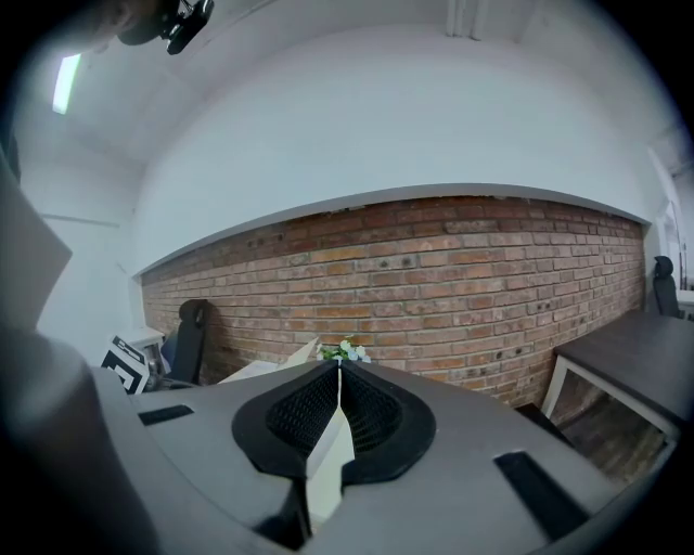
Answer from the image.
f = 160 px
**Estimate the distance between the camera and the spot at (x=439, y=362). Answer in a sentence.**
The distance from the camera to the spot at (x=439, y=362) is 0.558 metres.

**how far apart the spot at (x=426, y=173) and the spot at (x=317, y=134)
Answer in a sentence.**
Going straight from the spot at (x=426, y=173) to the spot at (x=317, y=134) covers 0.445 metres.

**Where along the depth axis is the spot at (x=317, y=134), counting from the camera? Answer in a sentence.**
In this image, the depth of the spot at (x=317, y=134) is roughly 0.518 metres.

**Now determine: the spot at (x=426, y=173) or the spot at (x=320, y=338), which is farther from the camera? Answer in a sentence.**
Depth comparison of the spot at (x=426, y=173) and the spot at (x=320, y=338): the farther is the spot at (x=320, y=338).

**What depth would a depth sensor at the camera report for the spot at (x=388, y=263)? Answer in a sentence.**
Along the camera's viewing axis, the spot at (x=388, y=263) is 0.607 metres out.

